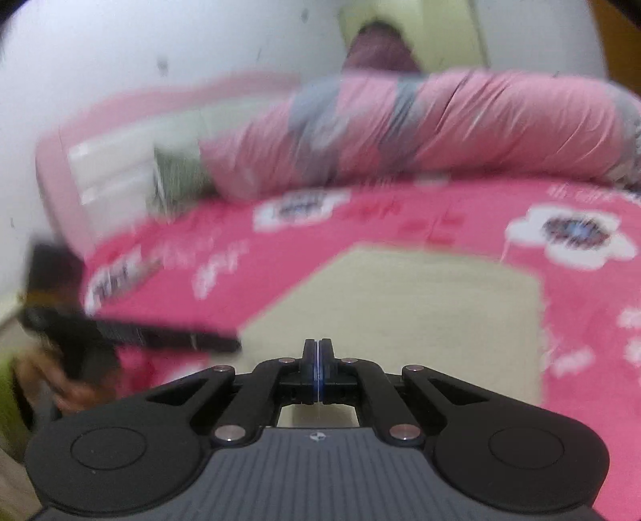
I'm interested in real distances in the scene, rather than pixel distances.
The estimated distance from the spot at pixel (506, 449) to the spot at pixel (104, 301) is 61.7 cm.
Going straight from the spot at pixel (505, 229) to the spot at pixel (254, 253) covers 42.3 cm.
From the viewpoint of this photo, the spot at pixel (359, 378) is 8.5 cm away.
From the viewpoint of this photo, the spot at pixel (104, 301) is 46.9 cm away.
